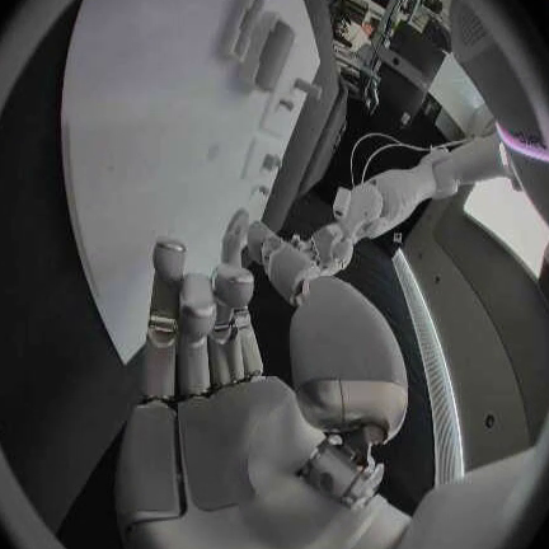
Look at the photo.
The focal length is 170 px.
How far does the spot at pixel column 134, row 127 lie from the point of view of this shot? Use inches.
Around 2.6 in.
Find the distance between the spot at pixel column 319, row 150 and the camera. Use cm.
Around 84.4 cm.
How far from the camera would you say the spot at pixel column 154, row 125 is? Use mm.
Around 77 mm.
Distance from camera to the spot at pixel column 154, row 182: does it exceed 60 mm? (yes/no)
Yes.
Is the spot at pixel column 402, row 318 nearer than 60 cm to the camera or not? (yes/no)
No.
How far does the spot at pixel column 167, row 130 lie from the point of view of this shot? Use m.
Around 0.088 m.
